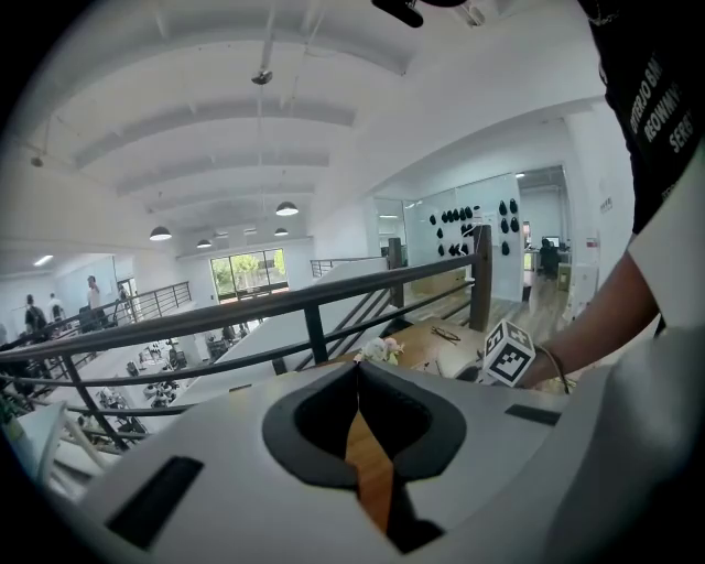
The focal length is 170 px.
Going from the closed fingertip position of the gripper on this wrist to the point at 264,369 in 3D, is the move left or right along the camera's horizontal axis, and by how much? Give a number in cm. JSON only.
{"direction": "left", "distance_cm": 104.9}

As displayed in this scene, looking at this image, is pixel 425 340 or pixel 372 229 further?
pixel 372 229

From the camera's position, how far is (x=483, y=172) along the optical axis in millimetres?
2260

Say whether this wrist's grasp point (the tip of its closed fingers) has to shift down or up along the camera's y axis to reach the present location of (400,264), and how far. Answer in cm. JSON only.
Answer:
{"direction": "up", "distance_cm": 30.7}

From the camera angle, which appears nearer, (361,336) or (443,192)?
(361,336)

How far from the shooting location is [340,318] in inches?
90.75

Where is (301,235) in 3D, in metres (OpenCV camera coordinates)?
(-1.912, -1.630, 5.674)

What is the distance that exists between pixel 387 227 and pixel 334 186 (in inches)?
66.72

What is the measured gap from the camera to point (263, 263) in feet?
17.634

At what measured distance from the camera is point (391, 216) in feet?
13.750

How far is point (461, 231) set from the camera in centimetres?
319.0

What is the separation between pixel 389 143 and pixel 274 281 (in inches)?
210.54

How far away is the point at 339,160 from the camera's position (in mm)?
3288

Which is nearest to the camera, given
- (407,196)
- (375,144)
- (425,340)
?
(425,340)

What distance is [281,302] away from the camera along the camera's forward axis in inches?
22.62

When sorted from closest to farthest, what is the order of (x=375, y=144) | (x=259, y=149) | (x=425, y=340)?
(x=425, y=340) < (x=375, y=144) < (x=259, y=149)

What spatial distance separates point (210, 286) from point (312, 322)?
6932 millimetres

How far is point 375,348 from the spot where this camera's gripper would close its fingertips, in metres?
0.483

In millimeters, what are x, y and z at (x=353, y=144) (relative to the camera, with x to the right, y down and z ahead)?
(-36, -2684, 2745)

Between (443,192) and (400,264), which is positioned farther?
(443,192)

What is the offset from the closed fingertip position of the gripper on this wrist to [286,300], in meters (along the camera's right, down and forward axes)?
(-0.257, 0.018, 0.474)

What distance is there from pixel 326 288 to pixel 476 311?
1465 millimetres

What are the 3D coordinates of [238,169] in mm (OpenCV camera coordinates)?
(-2681, -2580, 2944)

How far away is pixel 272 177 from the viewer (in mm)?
3919

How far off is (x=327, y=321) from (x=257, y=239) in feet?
14.828

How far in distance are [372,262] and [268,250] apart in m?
4.363

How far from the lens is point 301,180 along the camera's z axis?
14.546 feet
